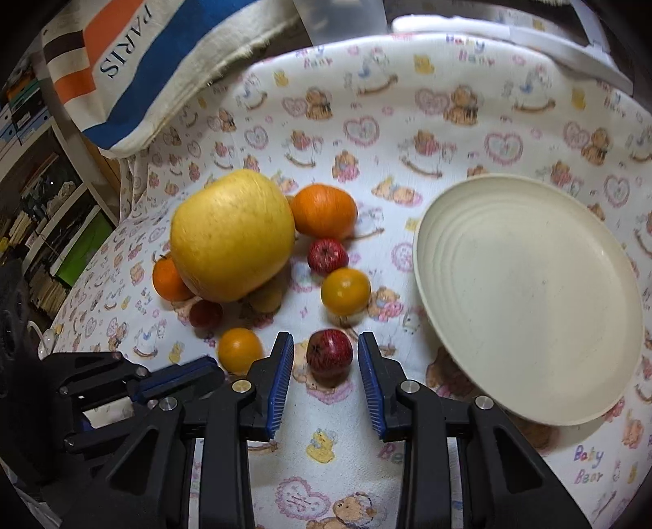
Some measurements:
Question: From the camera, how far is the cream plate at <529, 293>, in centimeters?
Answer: 12.1 centimetres

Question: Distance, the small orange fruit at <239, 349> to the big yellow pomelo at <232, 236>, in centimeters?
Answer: 6.3 centimetres

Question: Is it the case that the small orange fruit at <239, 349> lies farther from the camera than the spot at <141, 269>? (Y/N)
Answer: N

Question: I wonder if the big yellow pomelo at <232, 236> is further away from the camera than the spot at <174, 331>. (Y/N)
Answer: N

